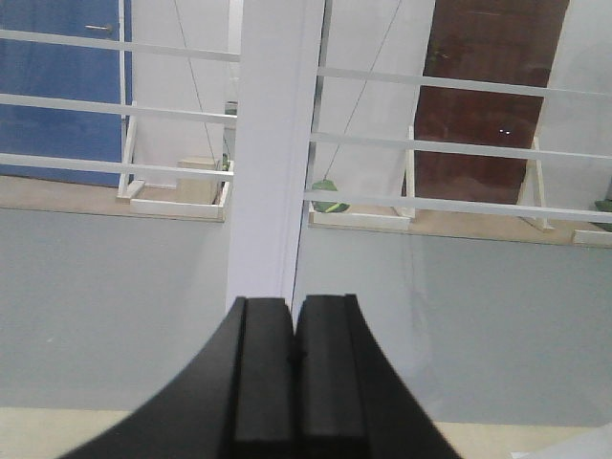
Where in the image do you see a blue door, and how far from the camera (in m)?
(58, 86), 0.504 m

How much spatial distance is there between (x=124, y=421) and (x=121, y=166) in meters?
0.472

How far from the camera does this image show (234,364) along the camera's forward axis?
87 mm

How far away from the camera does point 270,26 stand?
0.458 m

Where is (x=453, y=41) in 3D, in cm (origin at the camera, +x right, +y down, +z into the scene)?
(16.1, -17.1, 49.0)

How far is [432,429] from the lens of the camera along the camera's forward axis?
2.88 inches

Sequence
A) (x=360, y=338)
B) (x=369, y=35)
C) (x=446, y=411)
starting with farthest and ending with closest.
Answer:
(x=446, y=411)
(x=369, y=35)
(x=360, y=338)

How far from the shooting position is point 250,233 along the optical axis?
0.524 metres

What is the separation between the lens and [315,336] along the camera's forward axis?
0.092 meters

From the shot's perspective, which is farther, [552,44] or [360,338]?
[552,44]

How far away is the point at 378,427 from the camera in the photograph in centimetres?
7.0

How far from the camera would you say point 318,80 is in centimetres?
48.0

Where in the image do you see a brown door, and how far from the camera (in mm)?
[488, 96], 504 mm

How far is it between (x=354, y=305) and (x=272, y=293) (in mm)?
452

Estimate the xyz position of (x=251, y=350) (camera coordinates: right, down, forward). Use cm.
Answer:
(-0.8, 2.7, 9.1)

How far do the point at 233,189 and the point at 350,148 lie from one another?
0.133 meters

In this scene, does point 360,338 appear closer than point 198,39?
Yes

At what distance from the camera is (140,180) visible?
52.8 cm

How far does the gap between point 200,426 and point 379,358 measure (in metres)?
0.036
